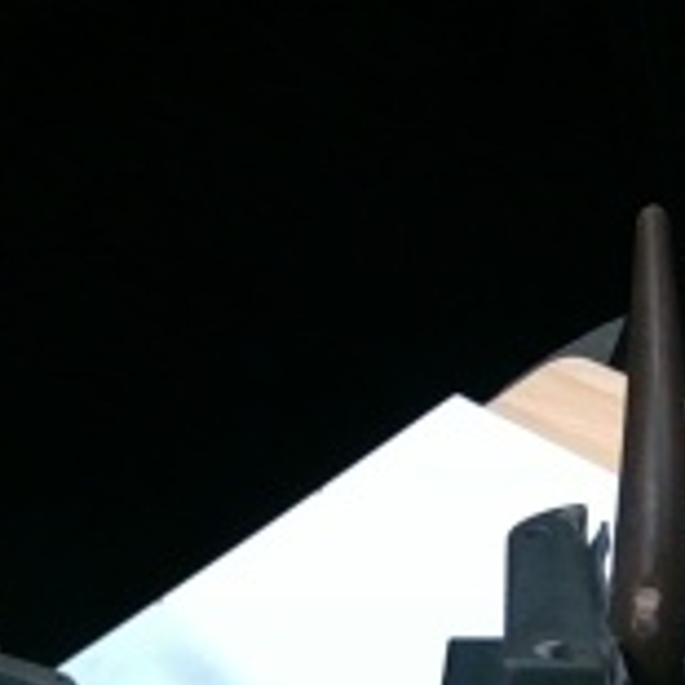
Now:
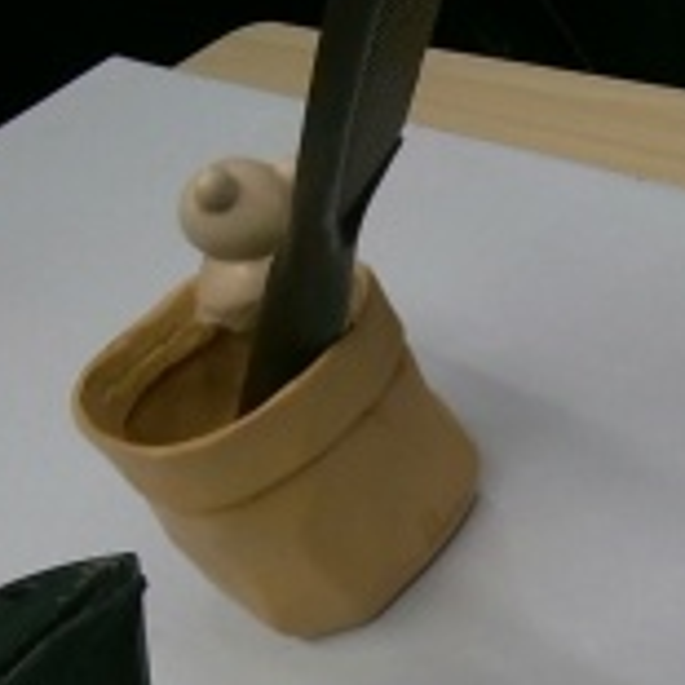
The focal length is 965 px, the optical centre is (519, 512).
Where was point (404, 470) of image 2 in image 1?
out of view
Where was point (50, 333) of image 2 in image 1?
out of view
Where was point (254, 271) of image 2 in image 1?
out of view
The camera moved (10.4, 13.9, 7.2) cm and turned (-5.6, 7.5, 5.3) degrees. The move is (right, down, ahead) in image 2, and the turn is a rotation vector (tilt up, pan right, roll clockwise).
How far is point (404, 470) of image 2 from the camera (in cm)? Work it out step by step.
In image 1: out of view, so can't triangulate
Depth ~ 24.2 cm
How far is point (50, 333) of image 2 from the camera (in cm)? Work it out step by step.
In image 1: out of view, so can't triangulate
Depth ~ 39.9 cm
